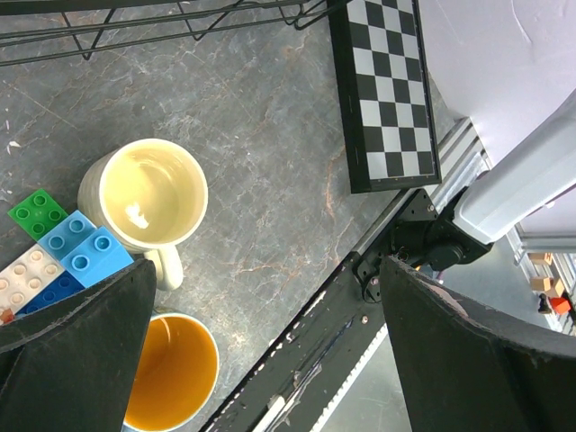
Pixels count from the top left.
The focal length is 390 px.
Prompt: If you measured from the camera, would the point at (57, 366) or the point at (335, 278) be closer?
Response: the point at (57, 366)

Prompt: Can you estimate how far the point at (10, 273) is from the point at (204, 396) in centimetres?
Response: 18.2 cm

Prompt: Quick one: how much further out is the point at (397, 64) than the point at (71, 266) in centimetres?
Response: 35.8 cm

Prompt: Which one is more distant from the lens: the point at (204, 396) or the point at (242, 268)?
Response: the point at (242, 268)

